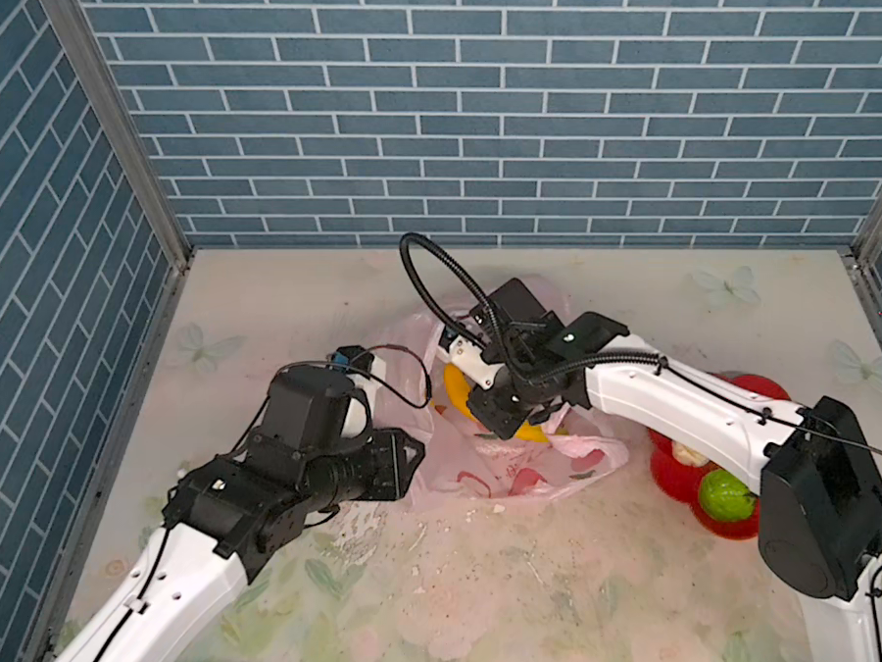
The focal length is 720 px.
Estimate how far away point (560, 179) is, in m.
1.157
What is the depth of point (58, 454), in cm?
93.5
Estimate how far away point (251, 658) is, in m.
0.823
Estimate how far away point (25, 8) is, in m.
0.877
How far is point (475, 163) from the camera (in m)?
1.136
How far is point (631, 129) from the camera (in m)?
1.087
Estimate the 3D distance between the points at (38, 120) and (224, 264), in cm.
38.4
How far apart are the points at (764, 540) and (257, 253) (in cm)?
99.6
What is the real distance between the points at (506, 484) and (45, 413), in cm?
59.2
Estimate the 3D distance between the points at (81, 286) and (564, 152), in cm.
71.5
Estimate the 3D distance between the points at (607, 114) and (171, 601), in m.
0.853
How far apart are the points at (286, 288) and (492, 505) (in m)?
0.523
